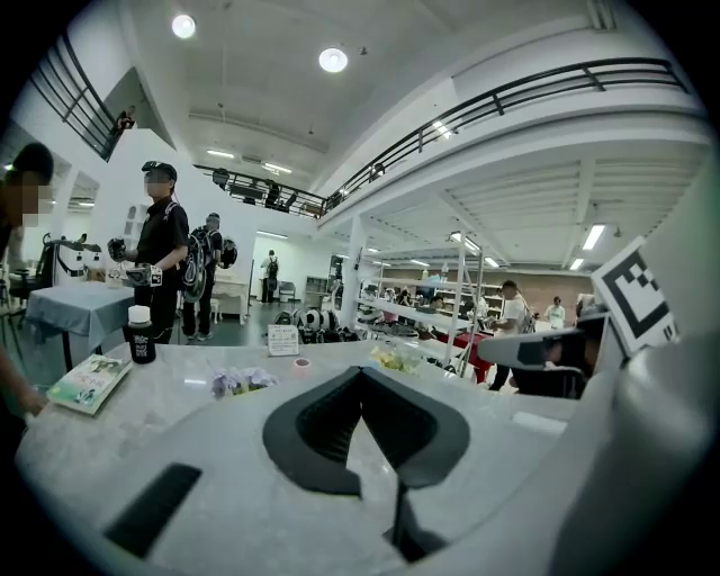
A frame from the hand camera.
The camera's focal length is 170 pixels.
Query: i need the depth for the spot at pixel (486, 240)
[metres] Use a full sentence.
Result: The z-distance from the camera to the spot at pixel (486, 240) is 3.54 m.
Query: Can you tell how far the spot at pixel (399, 142) is from the camera, in metres? Use a full sentence.
Result: Looking through the camera, the spot at pixel (399, 142) is about 2.58 m away.
Query: Tell me how far into the scene the spot at pixel (362, 242) sits, measured from the camera. [metres] Use a full sentence.
Result: The scene depth at the spot at pixel (362, 242) is 3.34 m.
Query: Range to the spot at pixel (360, 348), in metres? Use a full sentence.
Result: Measured from the camera, the spot at pixel (360, 348) is 0.81 m away.
Query: For my depth test, please say which of the spot at pixel (306, 176) and the spot at pixel (511, 205) is the farther object. Use a full sentence.
Result: Of the spot at pixel (306, 176) and the spot at pixel (511, 205), the one with the larger depth is the spot at pixel (306, 176).
Query: Any idea how far the spot at pixel (362, 242) is from the spot at pixel (342, 320), in metres? Use a full sentence.
Result: The distance of the spot at pixel (362, 242) from the spot at pixel (342, 320) is about 1.59 m.
